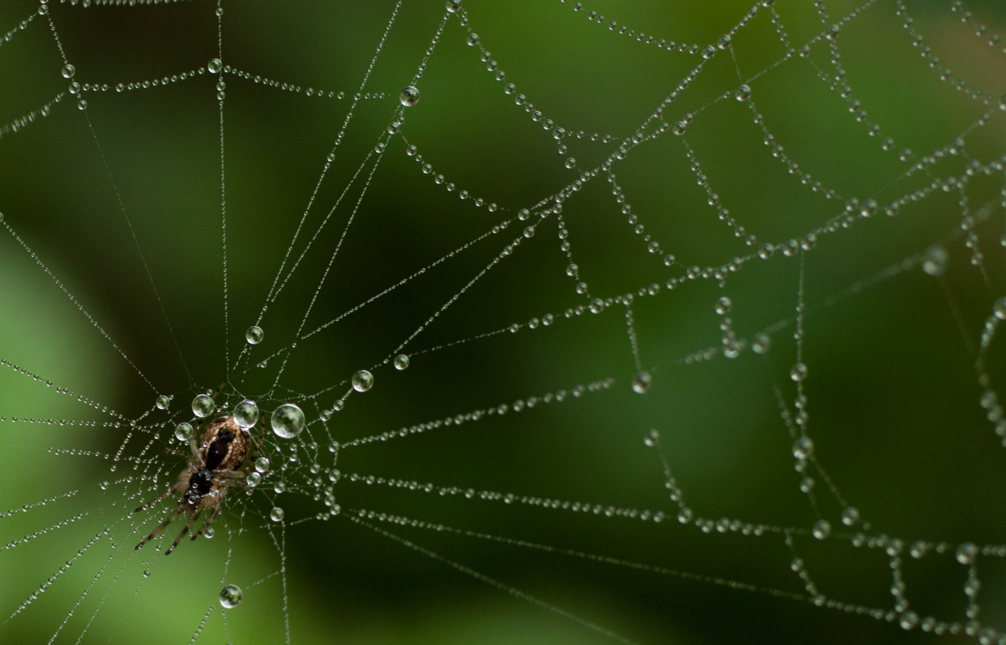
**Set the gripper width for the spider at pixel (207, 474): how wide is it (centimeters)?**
0.4 centimeters

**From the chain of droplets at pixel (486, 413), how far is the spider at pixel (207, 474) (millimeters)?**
17 millimeters

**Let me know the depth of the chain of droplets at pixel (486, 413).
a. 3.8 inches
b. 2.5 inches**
b

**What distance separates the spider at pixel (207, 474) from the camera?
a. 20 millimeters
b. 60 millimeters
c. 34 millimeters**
b

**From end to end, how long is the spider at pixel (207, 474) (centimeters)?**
1.1 centimeters

